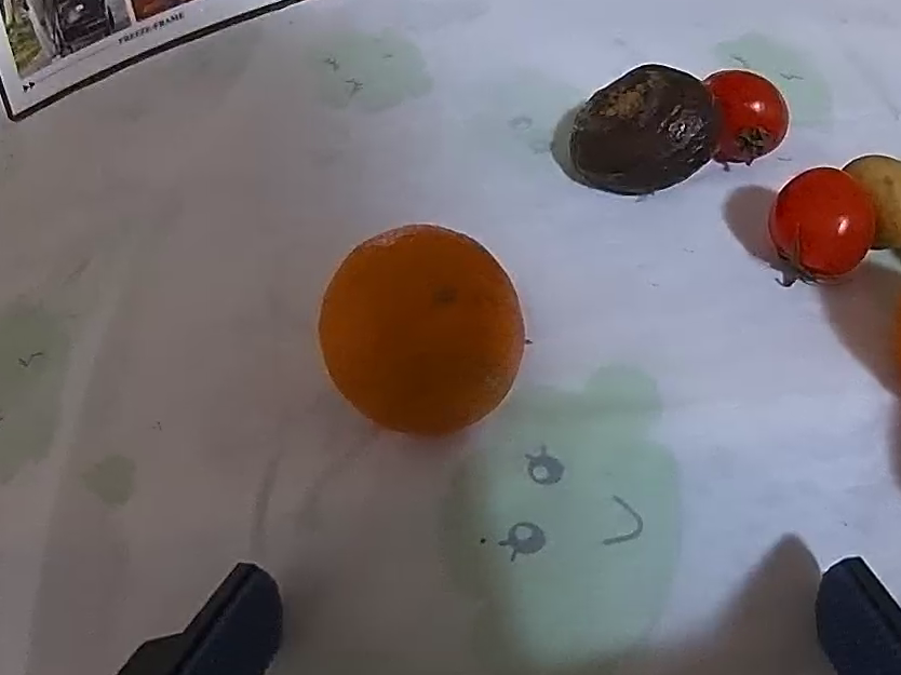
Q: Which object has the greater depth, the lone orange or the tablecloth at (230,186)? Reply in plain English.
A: The tablecloth is the more distant one.
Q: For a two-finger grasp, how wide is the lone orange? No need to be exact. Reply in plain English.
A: 38 mm, roughly.
